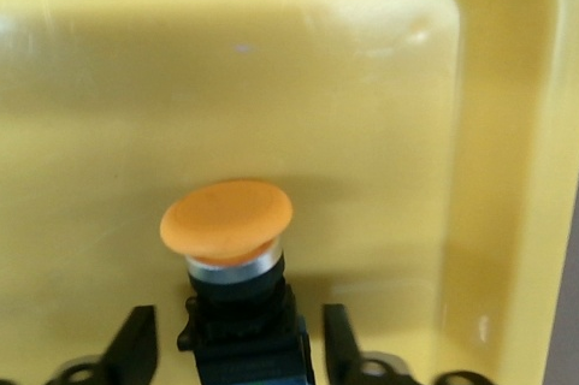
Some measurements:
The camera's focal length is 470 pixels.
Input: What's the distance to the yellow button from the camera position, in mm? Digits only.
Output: 134
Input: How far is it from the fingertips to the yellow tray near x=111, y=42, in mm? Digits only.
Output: 105
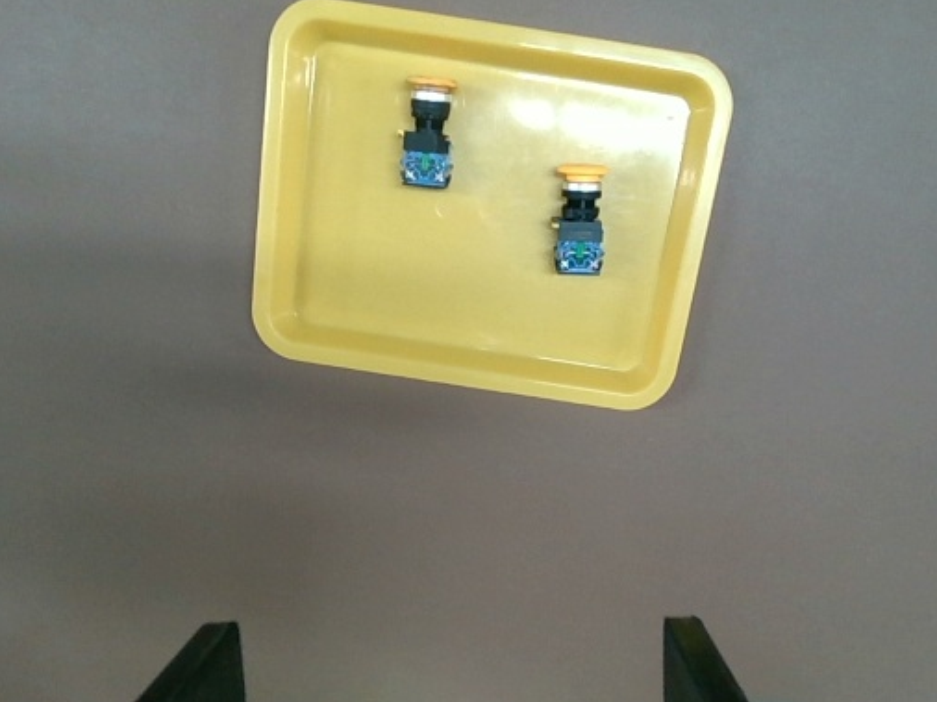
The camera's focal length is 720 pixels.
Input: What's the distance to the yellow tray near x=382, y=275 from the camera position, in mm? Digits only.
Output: 571
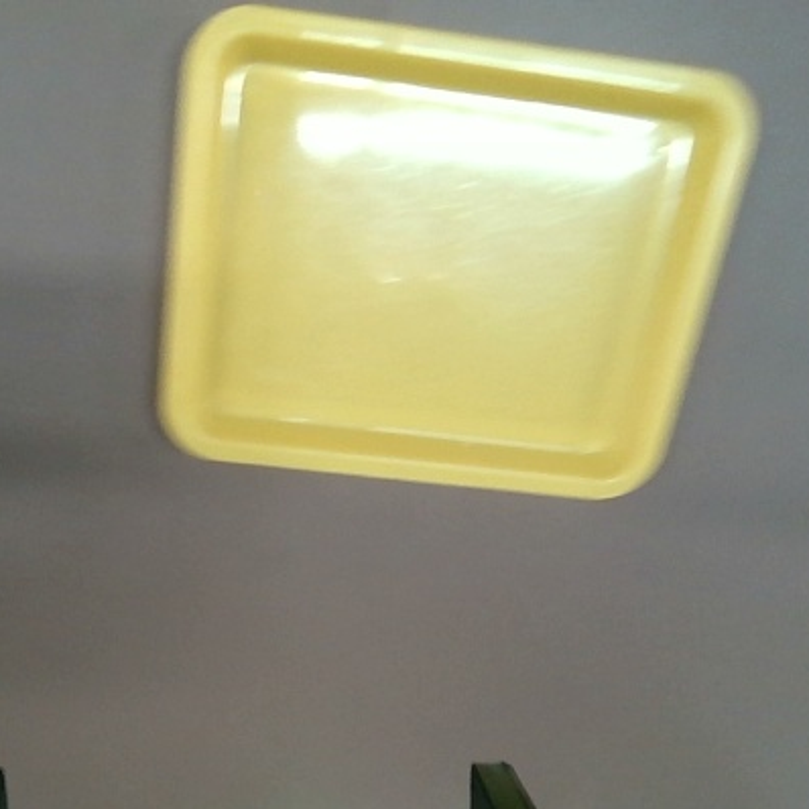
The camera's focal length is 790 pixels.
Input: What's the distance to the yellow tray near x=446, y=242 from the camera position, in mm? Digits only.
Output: 498
